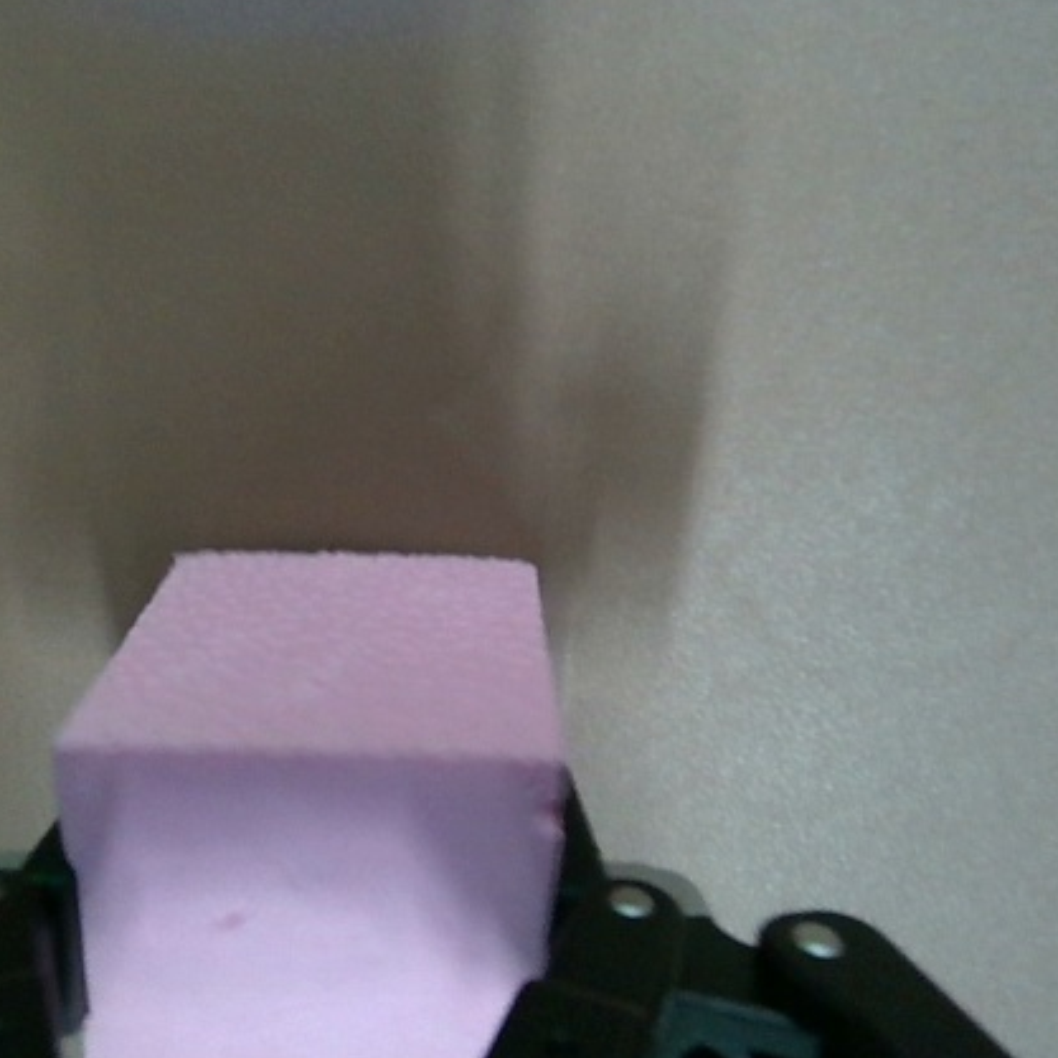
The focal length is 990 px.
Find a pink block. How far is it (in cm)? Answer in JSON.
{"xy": [313, 757], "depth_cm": 11.8}
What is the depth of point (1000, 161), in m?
0.135
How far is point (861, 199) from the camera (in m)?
0.139
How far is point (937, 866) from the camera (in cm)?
16.5
